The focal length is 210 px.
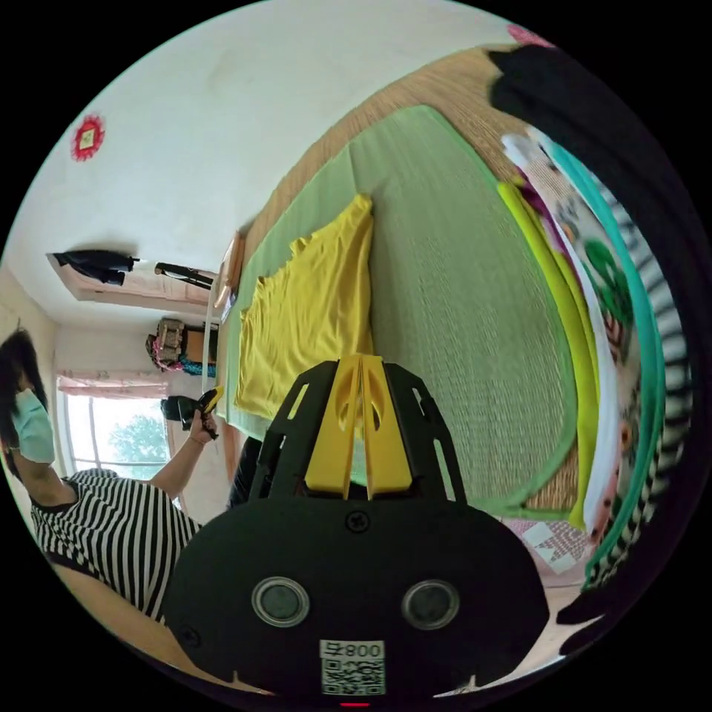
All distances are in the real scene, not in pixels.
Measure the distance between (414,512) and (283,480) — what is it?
4.1cm

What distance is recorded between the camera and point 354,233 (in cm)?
21.3

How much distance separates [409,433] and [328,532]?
4.5 centimetres

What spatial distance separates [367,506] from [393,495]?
0.015 metres

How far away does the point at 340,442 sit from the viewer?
73 mm

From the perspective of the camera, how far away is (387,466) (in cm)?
6.6

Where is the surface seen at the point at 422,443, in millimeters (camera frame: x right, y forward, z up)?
(23, 72, -29)

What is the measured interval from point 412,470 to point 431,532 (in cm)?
2.3

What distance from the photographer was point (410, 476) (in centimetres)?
6.2

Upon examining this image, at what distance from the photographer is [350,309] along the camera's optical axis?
21.7cm

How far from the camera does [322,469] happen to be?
2.53 inches

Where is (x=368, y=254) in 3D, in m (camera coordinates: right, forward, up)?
(0.010, 0.217, 0.122)

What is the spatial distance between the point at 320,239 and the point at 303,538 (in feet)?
1.061

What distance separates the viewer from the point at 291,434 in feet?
0.242

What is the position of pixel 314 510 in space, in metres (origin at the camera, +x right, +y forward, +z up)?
(-0.012, 0.047, -0.039)

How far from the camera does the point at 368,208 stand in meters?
0.210

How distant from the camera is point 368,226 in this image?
21.4 cm
